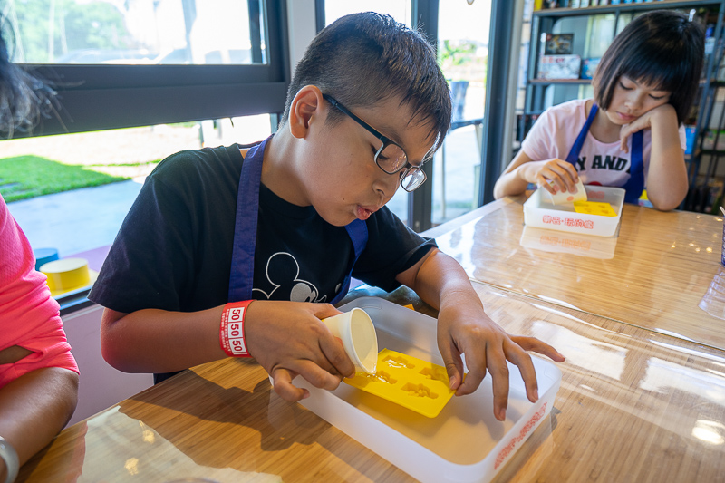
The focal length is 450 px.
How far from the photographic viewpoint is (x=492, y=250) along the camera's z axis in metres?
1.08

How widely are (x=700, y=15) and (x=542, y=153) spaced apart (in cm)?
175

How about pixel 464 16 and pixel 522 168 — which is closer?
pixel 522 168

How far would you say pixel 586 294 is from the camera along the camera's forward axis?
849mm

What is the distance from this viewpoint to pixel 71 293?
134 centimetres

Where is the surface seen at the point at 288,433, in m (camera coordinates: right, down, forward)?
(-0.08, 0.21, 0.50)

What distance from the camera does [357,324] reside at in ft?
1.79

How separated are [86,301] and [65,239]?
45.1 inches

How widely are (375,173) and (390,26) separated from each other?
23 cm

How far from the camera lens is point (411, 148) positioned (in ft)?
2.13

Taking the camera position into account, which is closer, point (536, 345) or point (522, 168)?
point (536, 345)

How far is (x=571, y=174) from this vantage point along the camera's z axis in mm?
1261

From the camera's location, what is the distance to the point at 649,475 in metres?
0.45

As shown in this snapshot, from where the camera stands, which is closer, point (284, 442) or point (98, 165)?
point (284, 442)

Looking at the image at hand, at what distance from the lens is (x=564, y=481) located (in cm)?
44

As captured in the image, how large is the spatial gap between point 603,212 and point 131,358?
1.13m

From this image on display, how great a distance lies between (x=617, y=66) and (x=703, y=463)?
126 cm

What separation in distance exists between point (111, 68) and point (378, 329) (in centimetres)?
101

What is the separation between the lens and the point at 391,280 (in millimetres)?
873

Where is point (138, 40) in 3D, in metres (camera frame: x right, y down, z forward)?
(-0.66, -0.59, 1.31)

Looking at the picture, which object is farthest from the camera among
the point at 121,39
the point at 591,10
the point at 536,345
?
the point at 591,10

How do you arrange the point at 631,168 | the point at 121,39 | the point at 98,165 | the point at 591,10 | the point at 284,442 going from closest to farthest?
the point at 284,442
the point at 121,39
the point at 631,168
the point at 98,165
the point at 591,10

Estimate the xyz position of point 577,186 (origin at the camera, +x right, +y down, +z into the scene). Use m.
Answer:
(0.61, -0.16, 1.26)
